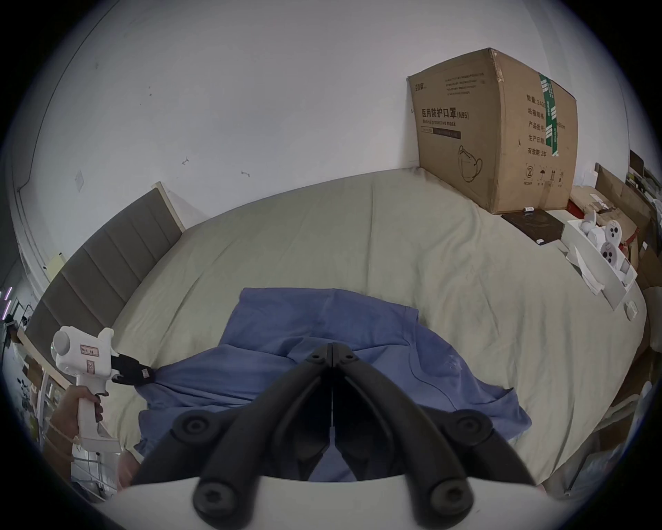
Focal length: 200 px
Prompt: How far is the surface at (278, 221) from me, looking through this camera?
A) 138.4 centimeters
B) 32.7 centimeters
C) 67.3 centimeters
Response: C)

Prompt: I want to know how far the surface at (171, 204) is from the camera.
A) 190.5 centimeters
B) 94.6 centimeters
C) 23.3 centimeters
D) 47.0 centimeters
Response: B)

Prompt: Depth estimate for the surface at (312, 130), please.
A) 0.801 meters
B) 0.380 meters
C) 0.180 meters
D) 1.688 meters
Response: A)

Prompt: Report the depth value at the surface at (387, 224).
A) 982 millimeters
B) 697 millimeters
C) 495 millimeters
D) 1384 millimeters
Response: C)

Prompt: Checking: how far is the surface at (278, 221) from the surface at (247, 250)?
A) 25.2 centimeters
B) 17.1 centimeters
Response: B)

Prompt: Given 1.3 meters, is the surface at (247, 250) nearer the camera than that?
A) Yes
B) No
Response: A)

